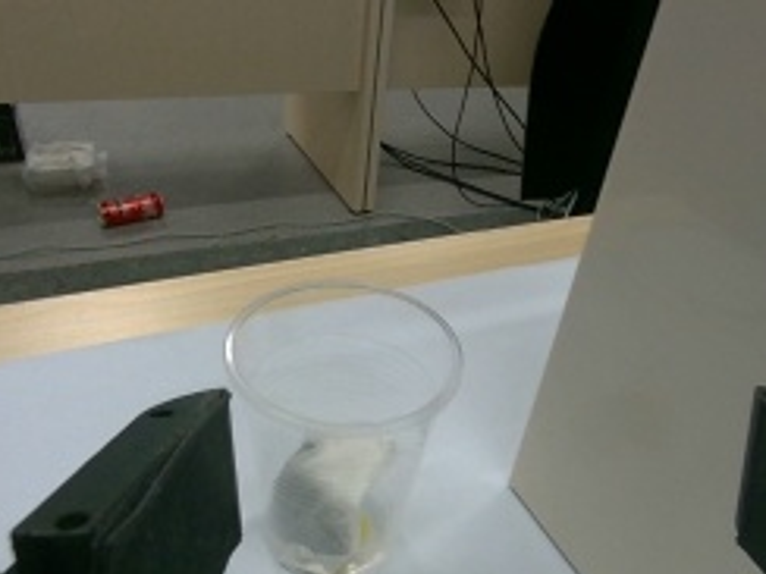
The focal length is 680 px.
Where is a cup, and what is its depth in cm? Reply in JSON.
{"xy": [340, 352], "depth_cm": 23.8}
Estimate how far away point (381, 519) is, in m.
0.23
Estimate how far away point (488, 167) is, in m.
2.06
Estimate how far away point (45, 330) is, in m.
0.36
